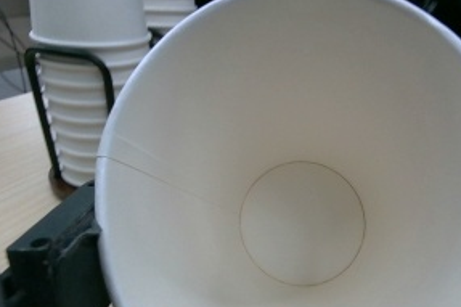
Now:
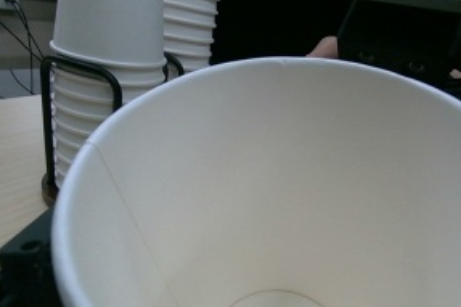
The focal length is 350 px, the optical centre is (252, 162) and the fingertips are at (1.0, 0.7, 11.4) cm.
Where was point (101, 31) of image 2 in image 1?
[79, 13]
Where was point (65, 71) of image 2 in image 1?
[50, 61]
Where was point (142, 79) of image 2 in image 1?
[129, 58]
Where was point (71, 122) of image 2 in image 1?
[66, 113]
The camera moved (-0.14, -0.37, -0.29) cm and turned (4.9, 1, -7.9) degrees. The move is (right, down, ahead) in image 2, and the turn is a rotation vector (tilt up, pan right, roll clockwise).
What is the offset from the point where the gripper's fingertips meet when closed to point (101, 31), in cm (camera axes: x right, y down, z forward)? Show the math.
Match in image 1: (79, 13)
Lens distortion: small
Without the rotation = (79, 13) rotated by (-4.9, -1, 7.9) degrees = (97, 24)
Shift in y = 24 - 31 = -7 px, too small to triangulate
Depth by eye ≈ 24.2 cm
Right of the camera ≈ -10.5 cm
Down from the camera ≈ -9.2 cm
Offset = (right, down, depth) - fingertips = (-10.5, -9.2, 24.2) - (1.0, 0.7, 11.4) = (-11.5, -9.9, 12.8) cm
Between the fingers? no
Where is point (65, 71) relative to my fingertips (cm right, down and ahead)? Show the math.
Match in image 1: (50, 61)
Lens distortion: small
Without the rotation = (50, 61) rotated by (-4.9, -1, 7.9) degrees = (60, 65)
Shift in y = 65 - 71 = -6 px, too small to triangulate
Depth by eye ≈ 25.4 cm
Right of the camera ≈ -13.7 cm
Down from the camera ≈ -6.7 cm
Offset = (right, down, depth) - fingertips = (-13.7, -6.7, 25.4) - (1.0, 0.7, 11.4) = (-14.7, -7.4, 14.0) cm
Between the fingers? no
